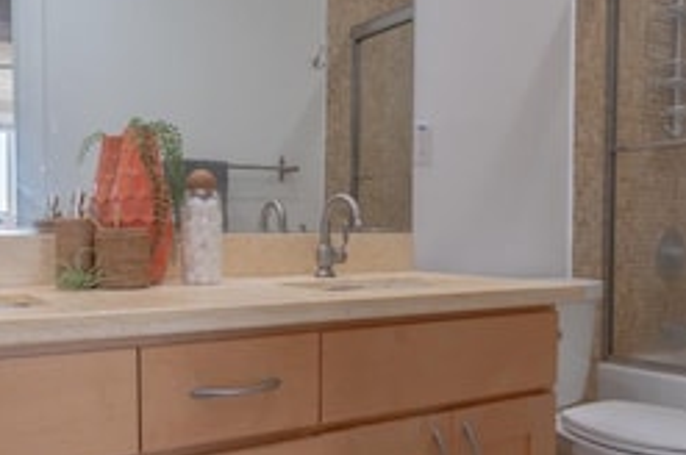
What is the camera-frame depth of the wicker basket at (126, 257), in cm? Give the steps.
Edges: (122, 226), (122, 288)
True size across the line of sight ≈ 11.9 cm
Apparent size = 288 - 226 = 62 px
Focal length ≈ 720 px
Distance from the camera = focal length · true size / apparent size = 720 · 11.9 / 62 = 138.2 cm
